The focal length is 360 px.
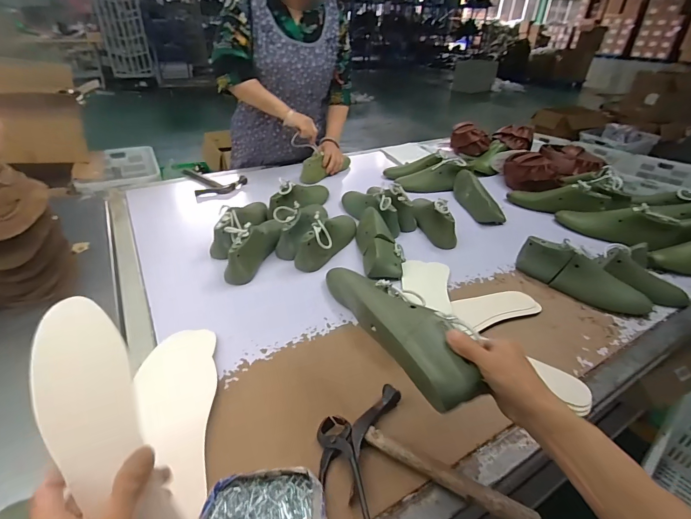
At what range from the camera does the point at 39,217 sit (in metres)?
0.672

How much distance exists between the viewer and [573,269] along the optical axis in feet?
2.491

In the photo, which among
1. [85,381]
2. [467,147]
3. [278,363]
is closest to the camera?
[85,381]

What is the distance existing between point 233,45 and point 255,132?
0.270m

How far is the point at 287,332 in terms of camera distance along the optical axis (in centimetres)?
64.9

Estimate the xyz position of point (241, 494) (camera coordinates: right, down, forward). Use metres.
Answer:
(-0.117, 0.266, 0.412)

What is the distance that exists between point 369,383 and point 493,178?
1.071 meters

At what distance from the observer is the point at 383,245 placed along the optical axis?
2.648ft

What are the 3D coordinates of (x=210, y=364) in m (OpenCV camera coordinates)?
(-0.208, 0.161, 0.560)

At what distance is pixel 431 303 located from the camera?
0.724 m

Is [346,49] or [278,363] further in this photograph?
[346,49]

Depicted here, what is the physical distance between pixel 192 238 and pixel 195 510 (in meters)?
0.646

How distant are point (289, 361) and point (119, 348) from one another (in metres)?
0.298

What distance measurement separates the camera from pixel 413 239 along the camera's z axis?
1.001 metres

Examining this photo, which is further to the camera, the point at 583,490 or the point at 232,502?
the point at 232,502

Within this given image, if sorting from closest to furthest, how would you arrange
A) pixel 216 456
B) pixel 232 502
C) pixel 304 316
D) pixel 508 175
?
pixel 232 502
pixel 216 456
pixel 304 316
pixel 508 175

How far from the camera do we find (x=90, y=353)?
327 millimetres

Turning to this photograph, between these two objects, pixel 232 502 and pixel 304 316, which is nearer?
pixel 232 502

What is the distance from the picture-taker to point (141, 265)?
2.655ft

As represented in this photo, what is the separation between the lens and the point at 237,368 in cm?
57.9

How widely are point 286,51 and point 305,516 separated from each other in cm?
122.8

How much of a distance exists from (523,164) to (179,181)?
114.6 cm

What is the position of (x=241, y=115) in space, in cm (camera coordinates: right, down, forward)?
(-37.8, -52.3, 131.8)
